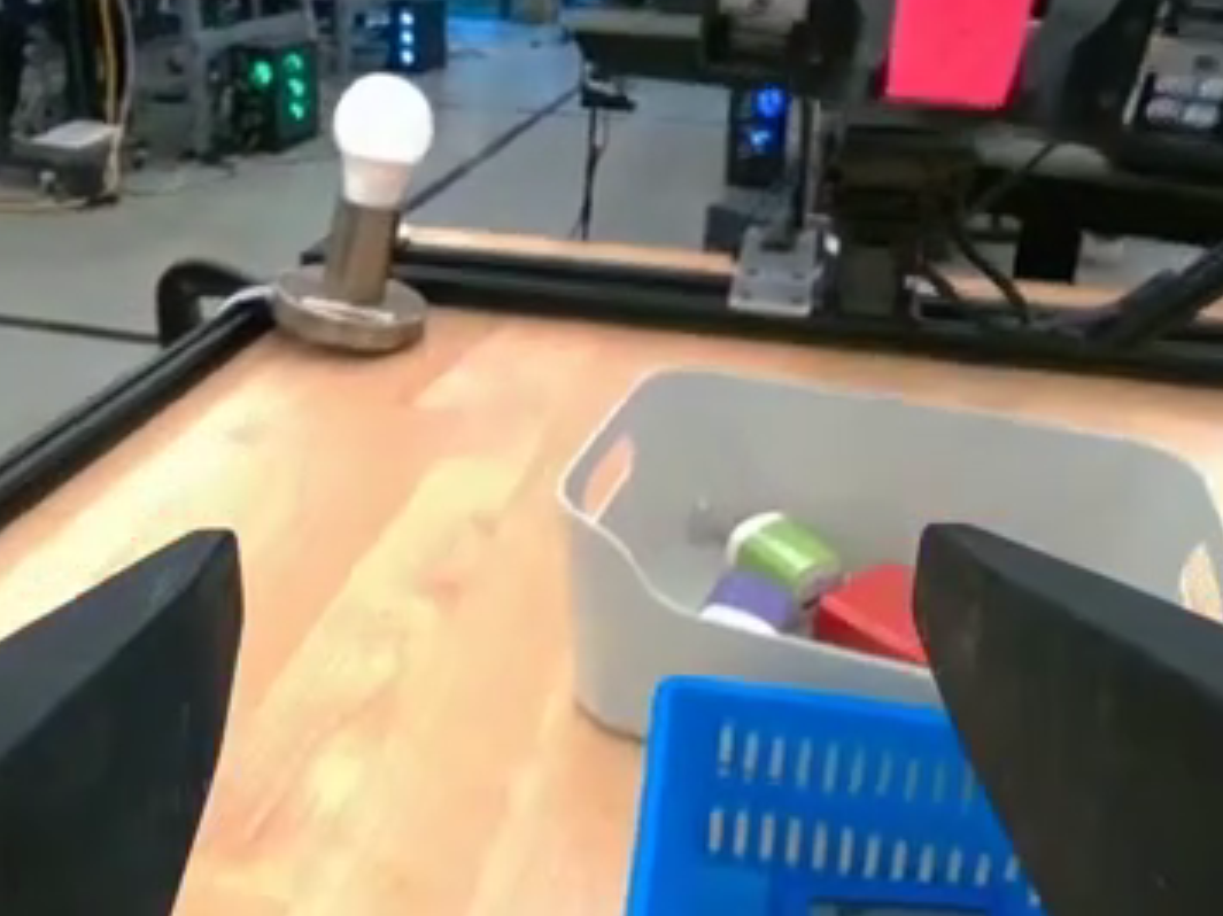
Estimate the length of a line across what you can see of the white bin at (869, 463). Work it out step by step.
True size ≈ 21.2 cm
Edges: (568, 563), (1208, 488)
Size in pixels = √((1208 - 568)² + (563 - 488)²) = 644 px
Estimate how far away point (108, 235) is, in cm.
378.0
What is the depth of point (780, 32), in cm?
41.0
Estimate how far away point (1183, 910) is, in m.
0.072
